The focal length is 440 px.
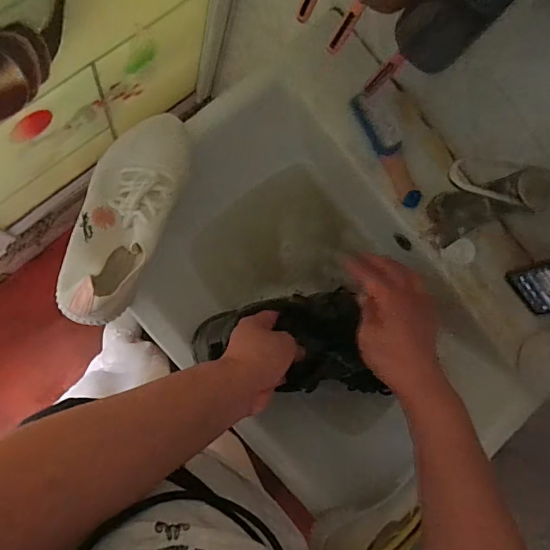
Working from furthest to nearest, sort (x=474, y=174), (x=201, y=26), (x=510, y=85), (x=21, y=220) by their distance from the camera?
1. (x=21, y=220)
2. (x=201, y=26)
3. (x=474, y=174)
4. (x=510, y=85)

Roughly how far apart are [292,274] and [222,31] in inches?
19.40

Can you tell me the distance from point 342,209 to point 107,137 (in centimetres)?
52.9

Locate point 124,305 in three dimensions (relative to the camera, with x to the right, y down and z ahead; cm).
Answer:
(-17.1, 3.4, 50.0)

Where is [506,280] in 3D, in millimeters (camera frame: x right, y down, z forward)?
(329, 8, 628)

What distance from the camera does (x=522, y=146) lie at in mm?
531

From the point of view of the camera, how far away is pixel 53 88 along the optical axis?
63.8cm

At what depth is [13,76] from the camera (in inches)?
21.75

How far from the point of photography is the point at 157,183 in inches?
18.97

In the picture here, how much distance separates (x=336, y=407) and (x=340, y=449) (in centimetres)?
6.0

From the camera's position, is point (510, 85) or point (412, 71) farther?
point (412, 71)

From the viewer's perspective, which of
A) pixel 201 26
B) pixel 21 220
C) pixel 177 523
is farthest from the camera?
pixel 21 220

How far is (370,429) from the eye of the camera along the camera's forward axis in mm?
649

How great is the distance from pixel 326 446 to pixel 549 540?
64.8 cm

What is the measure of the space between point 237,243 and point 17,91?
0.354m

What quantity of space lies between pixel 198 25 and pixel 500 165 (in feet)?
1.840

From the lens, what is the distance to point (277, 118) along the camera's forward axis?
2.153 ft

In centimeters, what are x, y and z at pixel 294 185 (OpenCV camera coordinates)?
(2.9, -13.6, 67.3)

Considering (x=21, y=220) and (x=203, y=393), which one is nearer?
(x=203, y=393)

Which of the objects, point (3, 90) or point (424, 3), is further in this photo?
point (3, 90)

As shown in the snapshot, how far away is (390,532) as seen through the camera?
489 mm

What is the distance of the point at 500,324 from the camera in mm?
626

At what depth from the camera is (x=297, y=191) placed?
0.673 meters
